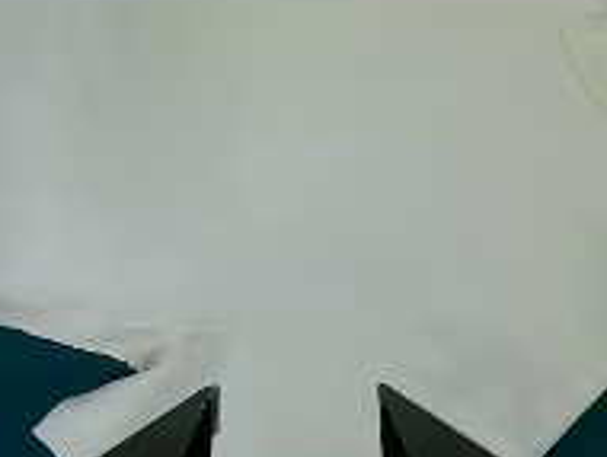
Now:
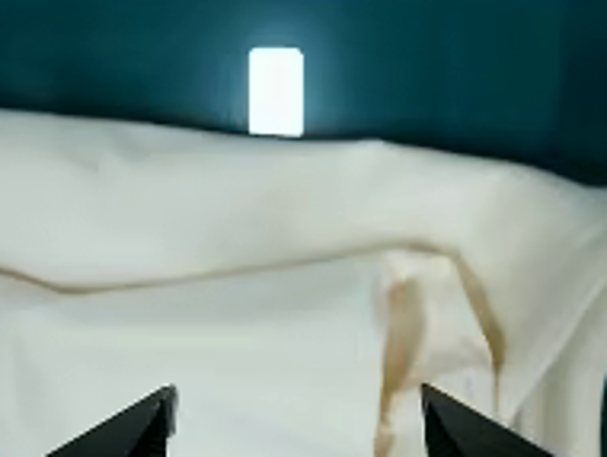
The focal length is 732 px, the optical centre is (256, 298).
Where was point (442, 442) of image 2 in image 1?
on the gripper
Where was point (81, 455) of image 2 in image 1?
on the gripper
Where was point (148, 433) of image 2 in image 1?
on the gripper
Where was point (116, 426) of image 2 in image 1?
on the gripper
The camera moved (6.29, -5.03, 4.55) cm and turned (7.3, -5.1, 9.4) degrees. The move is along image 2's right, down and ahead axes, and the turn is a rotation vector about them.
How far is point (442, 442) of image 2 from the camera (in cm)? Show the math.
Match in image 1: it moves with the camera, so can't triangulate
Depth by eye ≈ 15.6 cm
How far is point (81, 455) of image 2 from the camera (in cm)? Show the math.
Match in image 1: it moves with the camera, so can't triangulate
Depth by eye ≈ 12.7 cm
